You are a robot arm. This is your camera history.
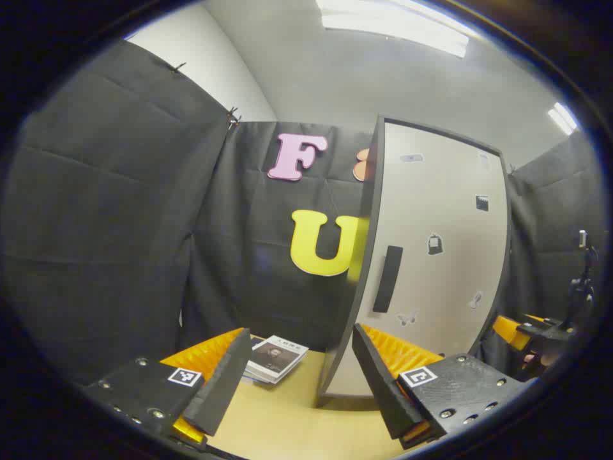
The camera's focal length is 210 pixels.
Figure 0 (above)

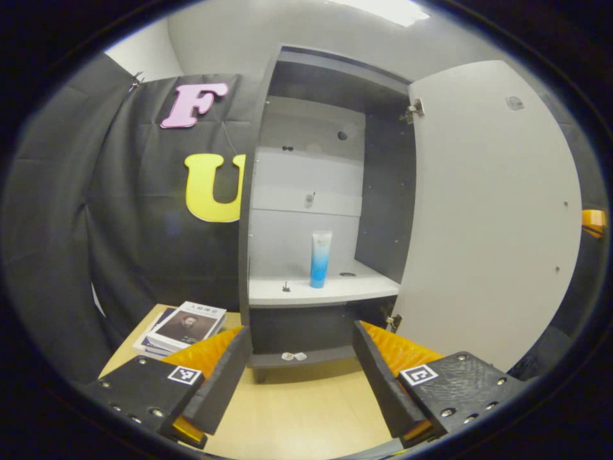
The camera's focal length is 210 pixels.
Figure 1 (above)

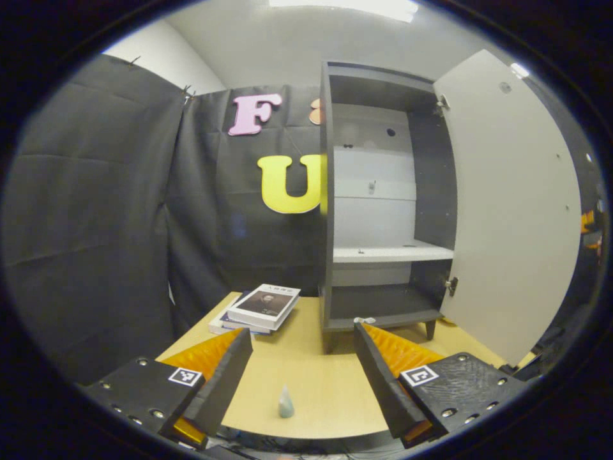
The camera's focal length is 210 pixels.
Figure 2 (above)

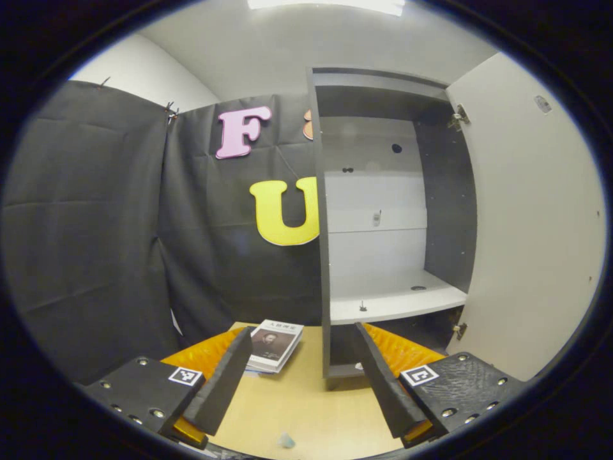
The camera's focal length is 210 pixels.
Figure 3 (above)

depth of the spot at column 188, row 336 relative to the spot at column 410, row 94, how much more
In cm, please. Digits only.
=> 53.0
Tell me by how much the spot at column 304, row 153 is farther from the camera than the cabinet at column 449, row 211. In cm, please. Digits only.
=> 43.6
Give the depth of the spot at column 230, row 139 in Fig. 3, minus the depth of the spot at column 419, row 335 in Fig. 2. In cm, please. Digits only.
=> 38.1
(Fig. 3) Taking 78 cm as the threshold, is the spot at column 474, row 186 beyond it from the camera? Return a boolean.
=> false
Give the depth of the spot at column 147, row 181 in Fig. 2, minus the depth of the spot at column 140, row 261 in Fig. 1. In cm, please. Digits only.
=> 29.4
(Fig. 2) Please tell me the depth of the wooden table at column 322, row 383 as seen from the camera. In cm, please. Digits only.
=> 39.1
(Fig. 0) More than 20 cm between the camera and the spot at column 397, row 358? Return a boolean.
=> false
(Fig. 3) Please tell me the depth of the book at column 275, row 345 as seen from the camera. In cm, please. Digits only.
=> 59.2
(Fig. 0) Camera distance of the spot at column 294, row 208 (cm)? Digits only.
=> 101.5
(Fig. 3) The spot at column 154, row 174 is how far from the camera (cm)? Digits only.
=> 85.6
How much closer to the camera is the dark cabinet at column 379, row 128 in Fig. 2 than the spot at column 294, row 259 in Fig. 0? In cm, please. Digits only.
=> 22.6
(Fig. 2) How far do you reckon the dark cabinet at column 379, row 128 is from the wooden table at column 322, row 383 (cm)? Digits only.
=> 104.5
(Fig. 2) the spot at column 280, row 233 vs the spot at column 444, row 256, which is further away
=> spot at column 280, row 233
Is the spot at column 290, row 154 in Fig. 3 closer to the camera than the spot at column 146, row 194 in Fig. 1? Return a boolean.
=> false
